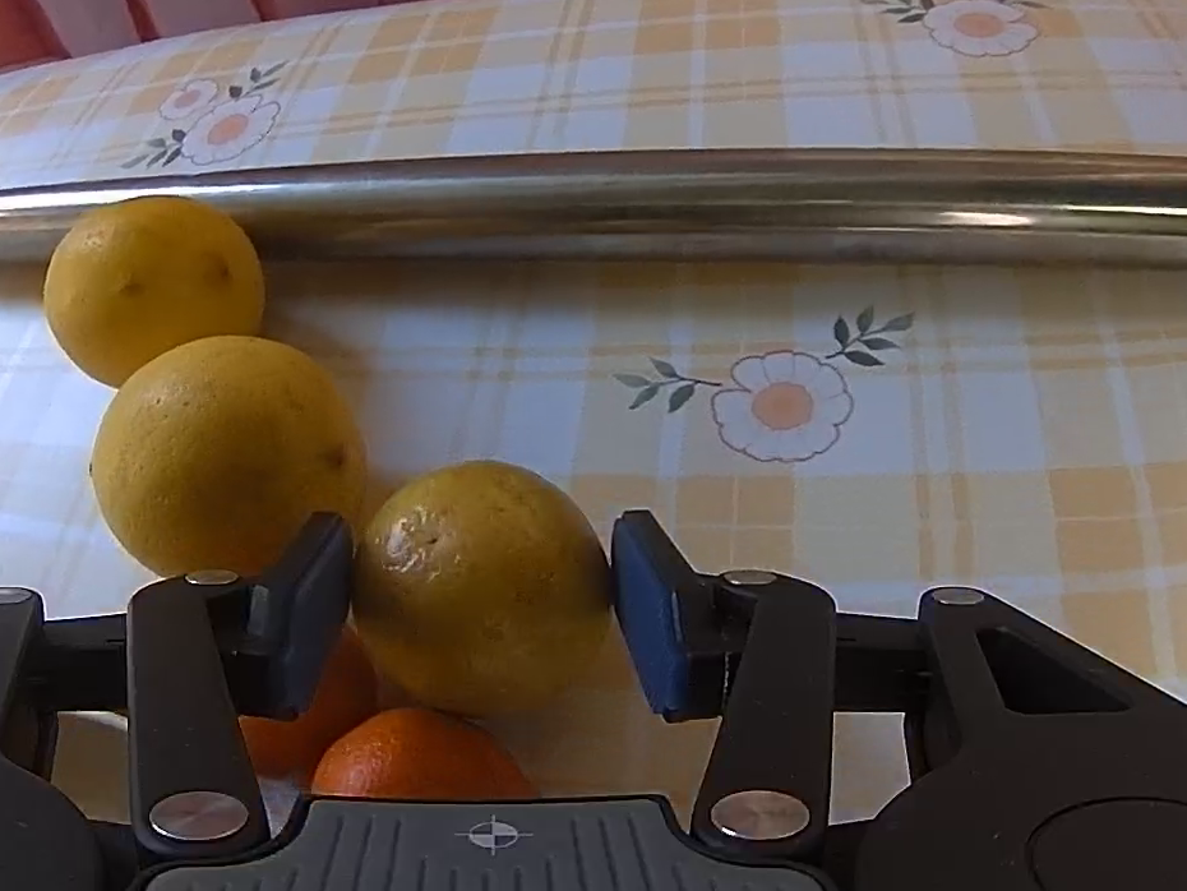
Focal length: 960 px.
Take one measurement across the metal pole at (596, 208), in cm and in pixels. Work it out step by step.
True span ≈ 2.6 cm
Edge pixels: (596, 150), (596, 256)
Span in pixels = 256 - 150 = 106 px
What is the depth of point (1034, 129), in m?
0.24
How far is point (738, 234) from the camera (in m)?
0.22
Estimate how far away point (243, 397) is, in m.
0.18
